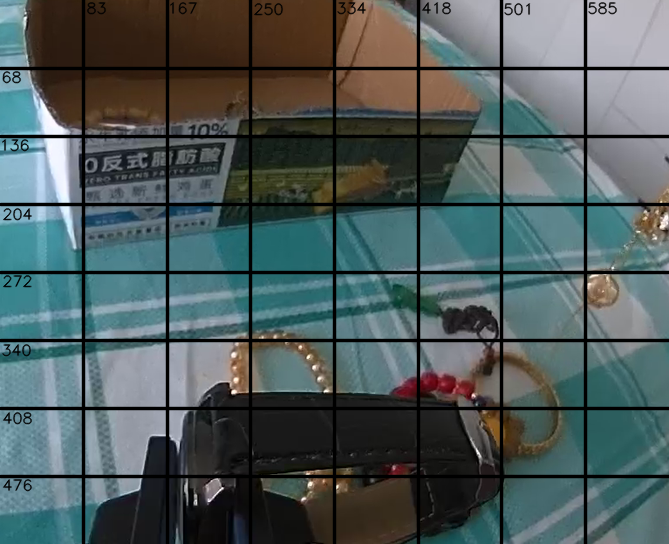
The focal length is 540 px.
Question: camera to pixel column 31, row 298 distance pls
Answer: Looks like 0.240 metres.

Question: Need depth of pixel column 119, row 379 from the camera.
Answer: Maybe 0.228 metres.

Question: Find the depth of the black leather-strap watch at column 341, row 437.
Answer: Estimated at 0.098 metres.

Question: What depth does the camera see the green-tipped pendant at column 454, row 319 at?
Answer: Somewhere near 0.313 metres.

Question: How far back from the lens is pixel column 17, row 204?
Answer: Depth: 0.281 metres.

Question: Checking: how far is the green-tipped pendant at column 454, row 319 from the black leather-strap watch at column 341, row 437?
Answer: 0.226 metres or so.

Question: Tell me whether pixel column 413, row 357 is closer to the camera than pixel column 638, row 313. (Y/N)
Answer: Y

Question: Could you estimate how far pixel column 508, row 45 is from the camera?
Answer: Maybe 2.273 metres.

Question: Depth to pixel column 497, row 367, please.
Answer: The depth is 0.312 metres.

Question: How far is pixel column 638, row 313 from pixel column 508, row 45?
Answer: The distance is about 2.220 metres.

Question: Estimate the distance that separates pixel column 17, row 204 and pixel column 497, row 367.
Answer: Roughly 0.305 metres.

